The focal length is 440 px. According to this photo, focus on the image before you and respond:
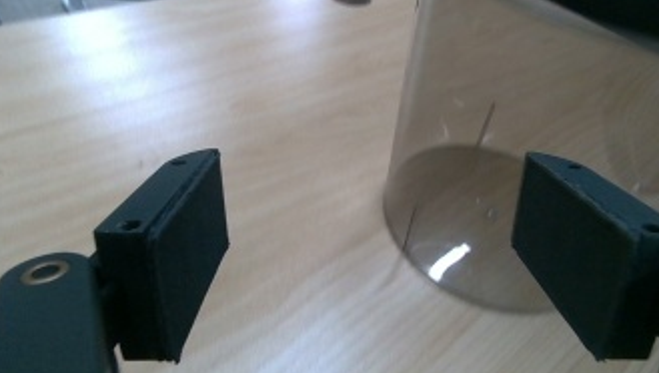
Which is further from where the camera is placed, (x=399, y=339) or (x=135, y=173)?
(x=135, y=173)

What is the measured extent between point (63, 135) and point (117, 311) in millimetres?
280

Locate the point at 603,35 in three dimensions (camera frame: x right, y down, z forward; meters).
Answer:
(0.082, -0.045, 0.126)

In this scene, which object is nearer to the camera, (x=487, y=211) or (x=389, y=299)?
(x=487, y=211)

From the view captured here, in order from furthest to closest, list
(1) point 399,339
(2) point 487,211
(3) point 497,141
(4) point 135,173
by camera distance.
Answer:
(4) point 135,173
(1) point 399,339
(2) point 487,211
(3) point 497,141

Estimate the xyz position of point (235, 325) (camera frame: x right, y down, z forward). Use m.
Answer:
(-0.046, 0.069, 0.217)

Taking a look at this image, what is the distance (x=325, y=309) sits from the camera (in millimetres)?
227

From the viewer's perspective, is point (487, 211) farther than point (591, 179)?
Yes

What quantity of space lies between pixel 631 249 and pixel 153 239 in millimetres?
79

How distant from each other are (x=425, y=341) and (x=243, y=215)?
0.13m

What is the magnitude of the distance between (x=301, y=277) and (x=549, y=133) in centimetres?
14.6

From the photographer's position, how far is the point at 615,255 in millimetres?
73

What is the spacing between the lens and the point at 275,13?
0.47m

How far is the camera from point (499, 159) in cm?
17.1

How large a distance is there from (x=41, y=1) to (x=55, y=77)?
1741 mm

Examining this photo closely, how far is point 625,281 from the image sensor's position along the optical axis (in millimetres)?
71

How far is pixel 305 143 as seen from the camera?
32.0 cm

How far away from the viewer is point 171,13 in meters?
0.45

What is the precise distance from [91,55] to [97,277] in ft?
1.21

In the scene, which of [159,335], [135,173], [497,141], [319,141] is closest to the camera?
[159,335]

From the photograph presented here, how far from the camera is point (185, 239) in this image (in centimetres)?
8.3

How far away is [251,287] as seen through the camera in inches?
9.15

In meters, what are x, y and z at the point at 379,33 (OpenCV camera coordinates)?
(0.053, -0.161, 0.458)
